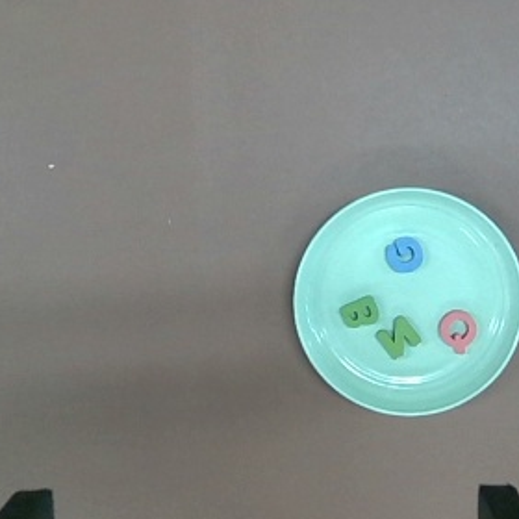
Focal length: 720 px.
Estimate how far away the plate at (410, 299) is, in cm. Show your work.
Real size ≈ 19.6 cm
Edge pixels: (409, 188), (409, 414)
Apparent size = 414 − 188 = 226 px
Depth = focal length × real size ÷ apparent size = 720 × 19.6 ÷ 226 = 62.4 cm
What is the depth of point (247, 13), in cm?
62.6
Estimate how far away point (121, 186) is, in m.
0.646
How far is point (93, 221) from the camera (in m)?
0.650
